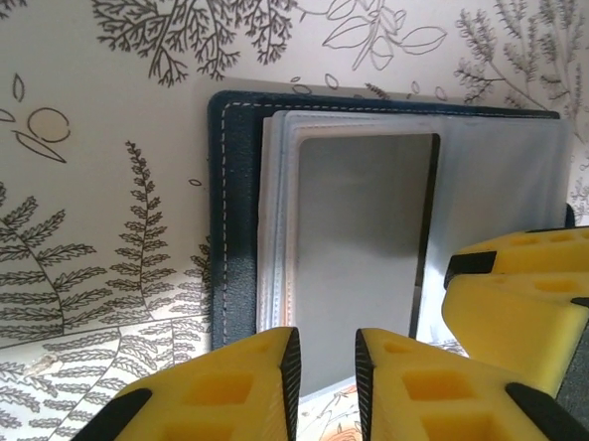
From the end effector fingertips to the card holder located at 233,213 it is 42 mm.
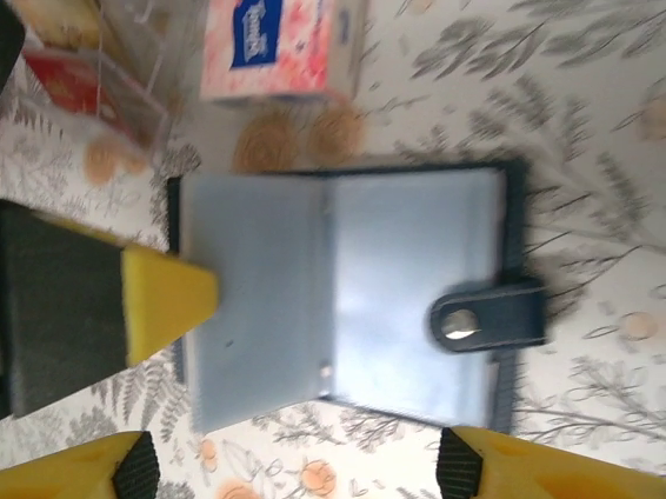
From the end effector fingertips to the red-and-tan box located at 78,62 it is 244 mm.
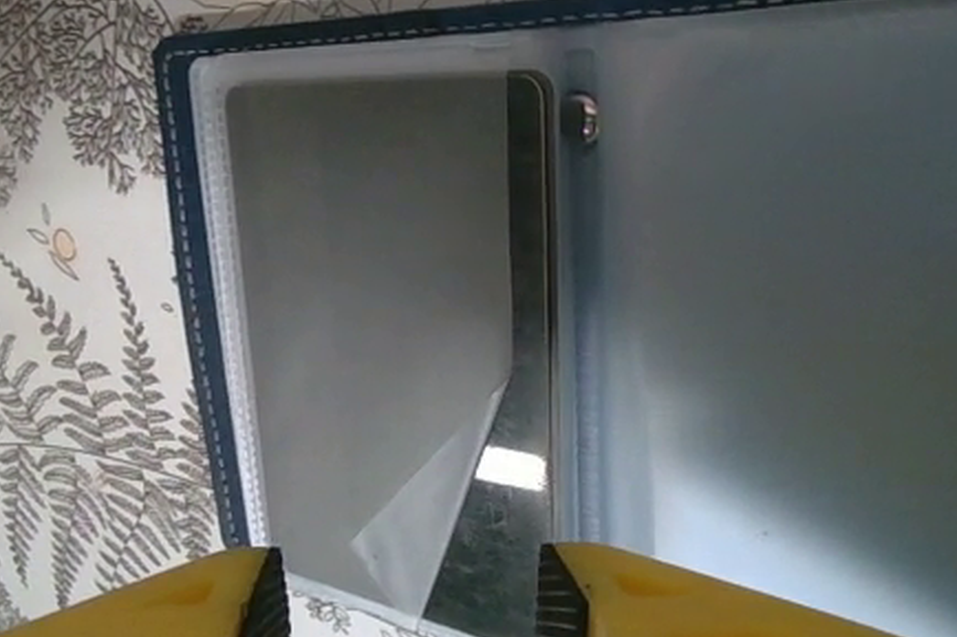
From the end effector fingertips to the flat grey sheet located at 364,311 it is 48 mm.
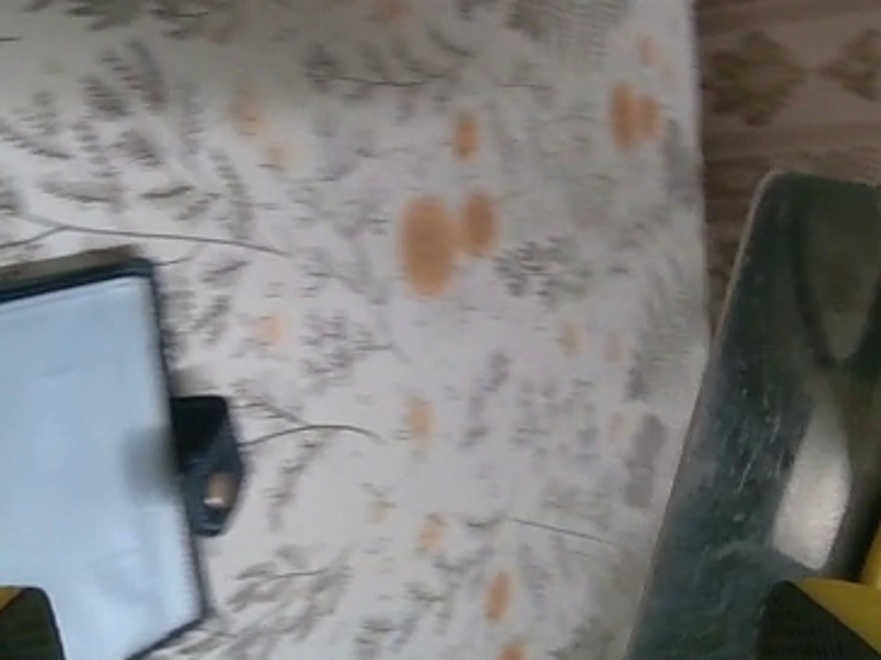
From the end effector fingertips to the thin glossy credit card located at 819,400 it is 58 mm.
